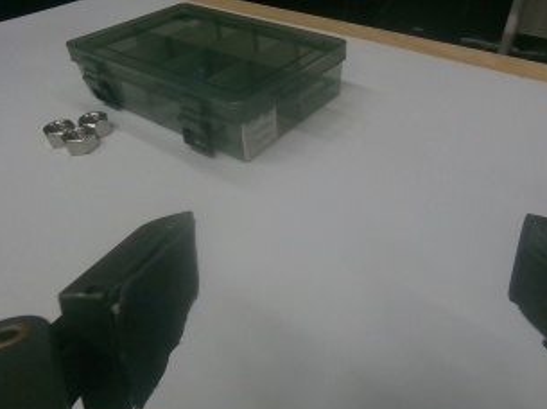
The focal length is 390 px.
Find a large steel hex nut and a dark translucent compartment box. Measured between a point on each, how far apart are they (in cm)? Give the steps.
Large steel hex nut: pixel (81, 140), depth ≈ 27.8 cm
Dark translucent compartment box: pixel (225, 74), depth ≈ 28.4 cm
Gap in the image plane ≈ 11.3 cm
Depth gap = 28.4 - 27.8 = 0.6 cm
Straight-line distance = sqrt(gap in the image plane^2 + depth gap^2) = sqrt(11.3^2 + 0.6^2) = 11.3 cm
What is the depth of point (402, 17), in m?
1.937
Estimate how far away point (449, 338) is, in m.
0.176
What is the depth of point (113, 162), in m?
0.278
